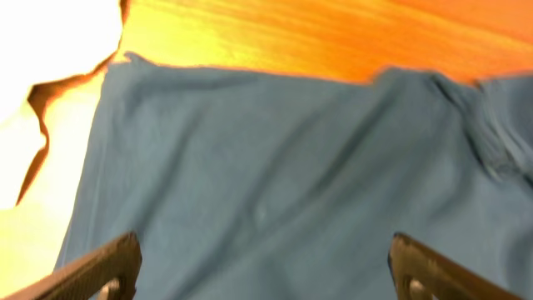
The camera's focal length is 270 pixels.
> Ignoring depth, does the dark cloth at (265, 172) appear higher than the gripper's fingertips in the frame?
Yes.
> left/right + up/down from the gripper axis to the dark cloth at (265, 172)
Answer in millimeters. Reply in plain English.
It's 1 mm to the left and 71 mm down in the gripper's frame.
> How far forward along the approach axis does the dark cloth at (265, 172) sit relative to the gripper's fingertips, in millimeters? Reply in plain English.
Roughly 171 mm.
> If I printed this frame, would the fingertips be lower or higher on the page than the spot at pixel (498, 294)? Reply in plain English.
The fingertips are higher in the frame.
